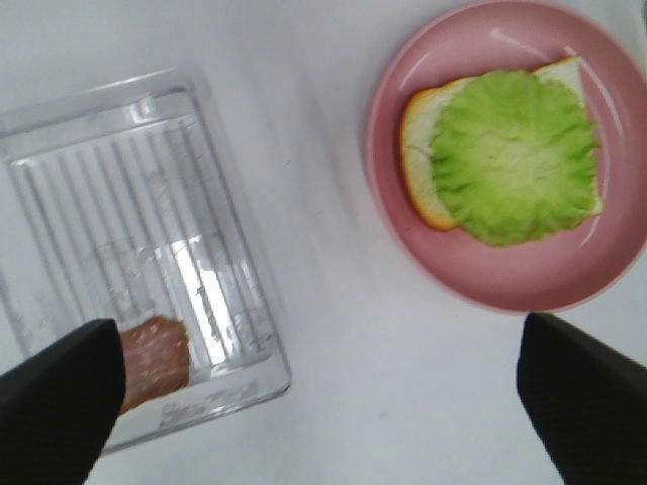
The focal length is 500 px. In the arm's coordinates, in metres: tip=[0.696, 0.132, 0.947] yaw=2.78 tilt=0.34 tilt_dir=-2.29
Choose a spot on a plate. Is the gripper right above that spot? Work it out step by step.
Plate: pixel (551, 273)
Where the gripper would land: (275, 252)
Error right in the picture ≈ 0.192 m
Error up in the picture ≈ -0.012 m
Picture right, in the arm's axes = (cos(yaw), sin(yaw)) = (cos(2.78), sin(2.78)) = (-0.935, 0.354)
Picture up, in the arm's axes = (-sin(yaw), cos(yaw)) = (-0.354, -0.935)
Move = error right × picture right + error up × picture up = 0.192 × (-0.935, 0.354) + (-0.012) × (-0.354, -0.935) = (-0.175, 0.079) m
New position = tip + move = (0.696, 0.132) + (-0.175, 0.079) = (0.521, 0.211) m
Length of the move = √((-0.175)² + 0.079²) = 0.192 m
Lined up (within 0.02 m)? 0.192 ≥ 0.02, so no
